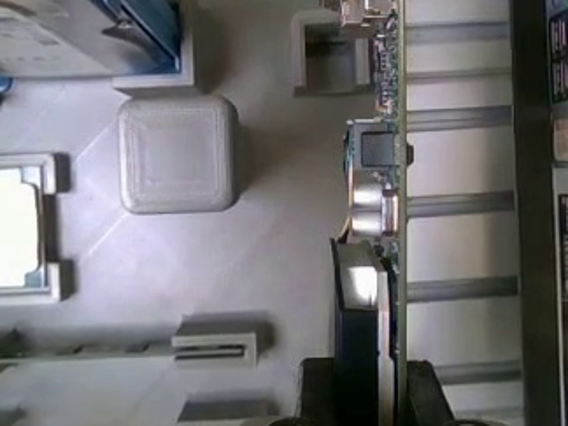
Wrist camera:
Q: What distance separates point (127, 397) from the camera in millimetres?
A: 320
Q: How long would a straight line from point (530, 186) to point (120, 360) be in millimetres?
A: 197
Q: Let me know the depth of point (120, 360). Measure in millimetres.
A: 319
Q: In this picture, how far from the camera is point (211, 148) in millimetres?
A: 269
Q: So how far away from us is point (563, 72) in this picture in millimetres?
A: 275
Q: Measure the straight-line distance from point (127, 397) to point (16, 290). Measure in millimetres.
A: 68
Q: I'd like the distance from the camera to point (177, 27). Measure in millimetres.
A: 272
